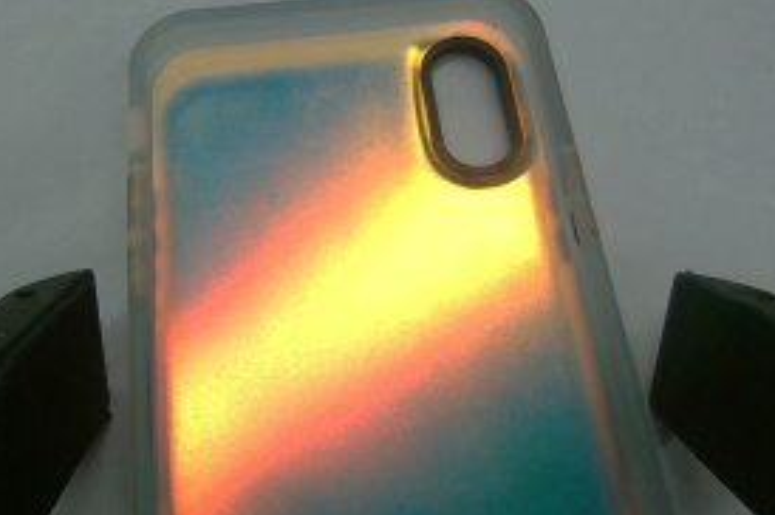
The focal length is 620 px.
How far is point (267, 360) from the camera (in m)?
0.10
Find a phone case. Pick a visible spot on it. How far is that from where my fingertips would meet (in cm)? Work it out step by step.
Where the fingertips would meet: at (369, 302), depth ≈ 11.2 cm
Phone case: at (360, 321), depth ≈ 10.2 cm
Forward = object depth − fingertip depth = 10.2 − 11.2 = -1.0 cm
Right of the fingertips ≈ -0.2 cm
Down from the fingertips ≈ 0.3 cm
Distance = √(forward² + right² + down²) = √((-1.0)² + (-0.2)² + 0.3²) = 1.1 cm
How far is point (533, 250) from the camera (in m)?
0.10
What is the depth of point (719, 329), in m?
0.07
